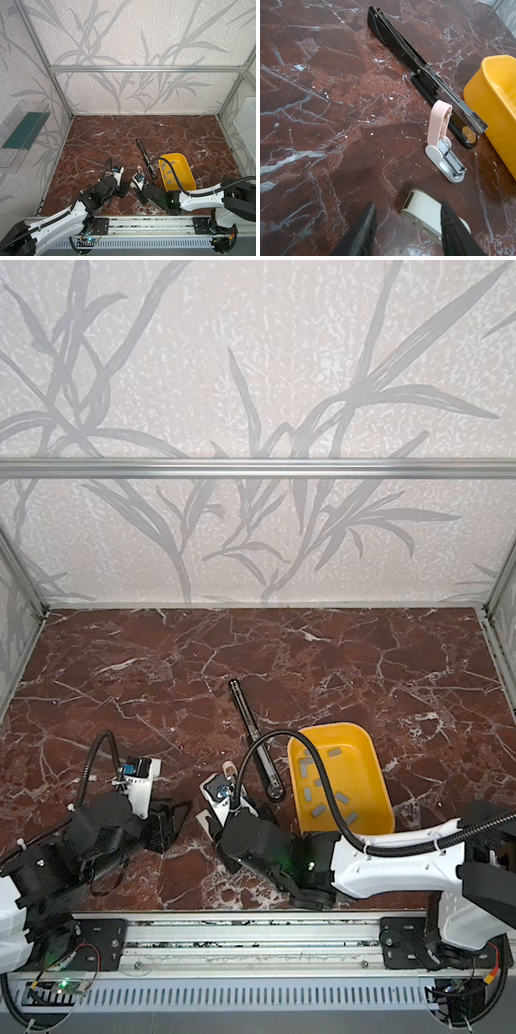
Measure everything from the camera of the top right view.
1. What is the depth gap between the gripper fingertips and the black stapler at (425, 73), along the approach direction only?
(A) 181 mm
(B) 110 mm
A
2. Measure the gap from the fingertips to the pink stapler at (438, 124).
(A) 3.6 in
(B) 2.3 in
A
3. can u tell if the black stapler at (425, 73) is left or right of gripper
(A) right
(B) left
A
